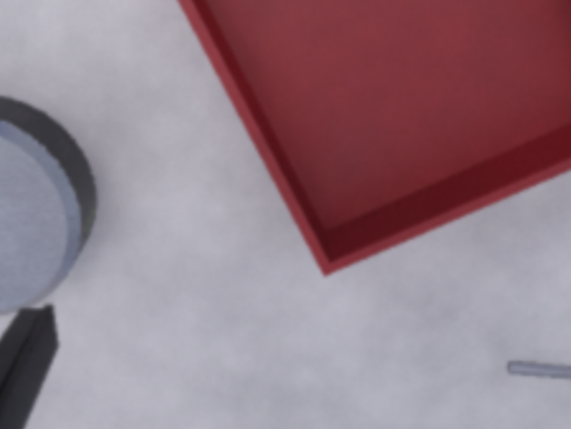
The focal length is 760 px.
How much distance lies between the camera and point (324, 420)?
1.192 feet

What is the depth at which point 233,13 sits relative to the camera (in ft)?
0.939

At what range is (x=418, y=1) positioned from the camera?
0.284 m

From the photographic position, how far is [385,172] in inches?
12.27

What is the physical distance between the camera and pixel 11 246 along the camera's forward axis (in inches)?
11.41

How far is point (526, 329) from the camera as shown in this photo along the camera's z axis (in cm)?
34.4
